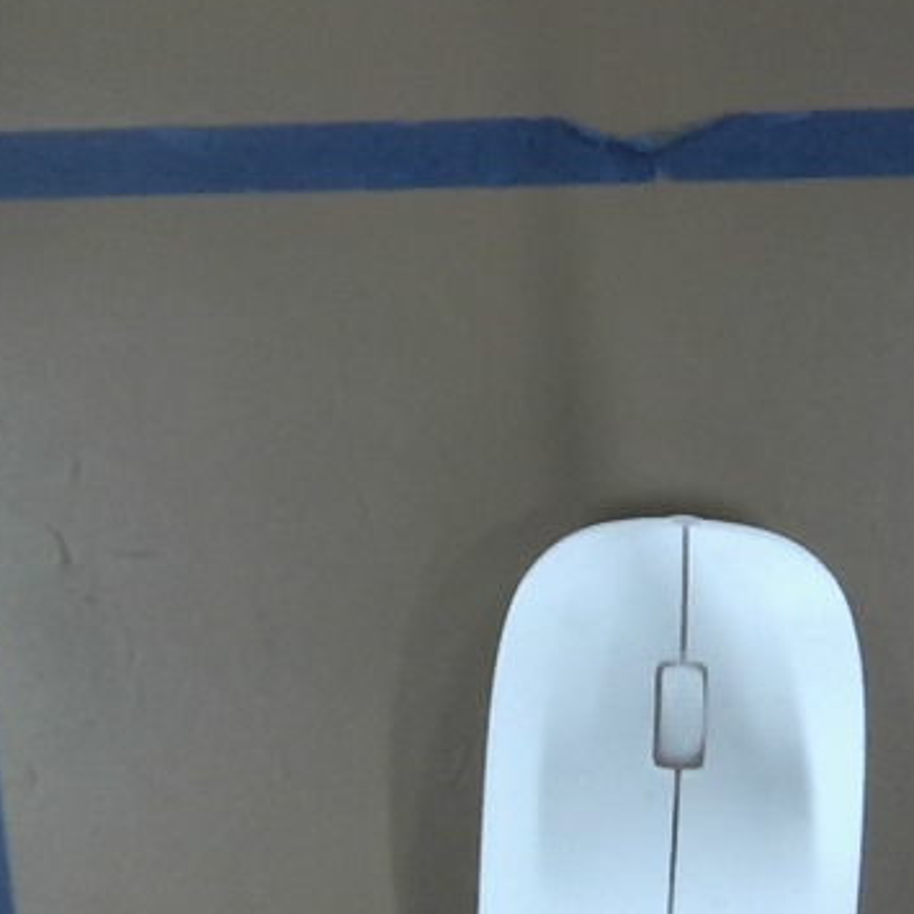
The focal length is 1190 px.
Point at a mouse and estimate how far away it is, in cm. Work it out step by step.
Pixel: (670, 812)
Edges: (483, 823), (861, 837)
Size in pixels = √((861 − 483)² + (837 − 823)²) = 378 px
Actual size ≈ 5.8 cm
Distance from the camera = focal length × actual size ÷ size in pixels = 1190 × 5.8 ÷ 378 = 18.3 cm
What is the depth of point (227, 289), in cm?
18.3
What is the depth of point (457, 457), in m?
0.189
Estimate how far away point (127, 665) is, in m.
0.195
